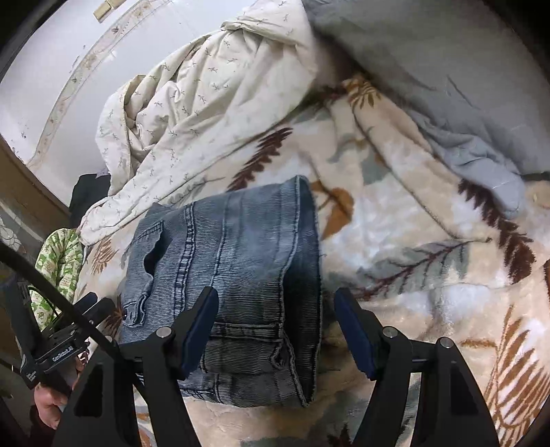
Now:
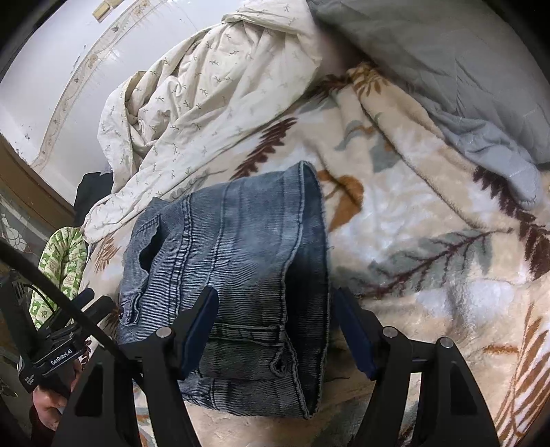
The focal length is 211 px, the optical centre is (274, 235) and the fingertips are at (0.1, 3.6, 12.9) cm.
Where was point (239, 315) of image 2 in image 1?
[241, 315]
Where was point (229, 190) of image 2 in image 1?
[231, 201]
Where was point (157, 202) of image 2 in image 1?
[158, 208]
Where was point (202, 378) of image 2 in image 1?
[207, 374]
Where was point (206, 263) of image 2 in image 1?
[209, 268]
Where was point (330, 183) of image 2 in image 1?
[323, 193]
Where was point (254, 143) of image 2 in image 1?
[251, 152]
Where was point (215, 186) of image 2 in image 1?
[217, 196]
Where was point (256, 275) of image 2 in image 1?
[256, 279]
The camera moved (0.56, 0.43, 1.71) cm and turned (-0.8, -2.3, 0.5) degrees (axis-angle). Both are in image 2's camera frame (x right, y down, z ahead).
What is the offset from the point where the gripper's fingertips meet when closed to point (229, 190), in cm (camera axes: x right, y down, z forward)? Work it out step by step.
Match in image 1: (231, 201)
Lens distortion: small
Without the rotation = (231, 201) rotated by (0.8, 2.3, -0.5) degrees = (239, 199)
Parallax in x = 239 - 229 = 10 px
Pixels from centre = 239 - 274 = -35 px
Depth = (focal length · move right - pixels from centre · move ahead) / parallax = (211 · 0.56 - (-35) · 1.71) / 10 = (118.16 - (-59.85)) / 10 = 178.01 / 10 = 17.8 cm
Right of the camera = (x - centre x) · depth / focal length = (229 - 274) · 17.8 / 211 = -3.8 cm
Down from the camera = (y - centre y) · depth / focal length = (190 - 235) · 17.8 / 211 = -3.8 cm
Offset = (right, down, depth) - fingertips = (-3.8, -3.8, 17.8) - (0.1, 3.6, 12.9) = (-3.9, -7.4, 4.9) cm
Would closing now pinch that exact spot? no
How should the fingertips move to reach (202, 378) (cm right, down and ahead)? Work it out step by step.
Match in image 1: (207, 374)
Lens distortion: too large to triangulate
Depth by eye ≈ 12.2 cm
Right of the camera ≈ -5.2 cm
Down from the camera ≈ 10.5 cm
Offset = (right, down, depth) - fingertips = (-5.2, 10.5, 12.2) - (0.1, 3.6, 12.9) = (-5.3, 6.9, -0.7) cm
Would closing now pinch that exact spot? no
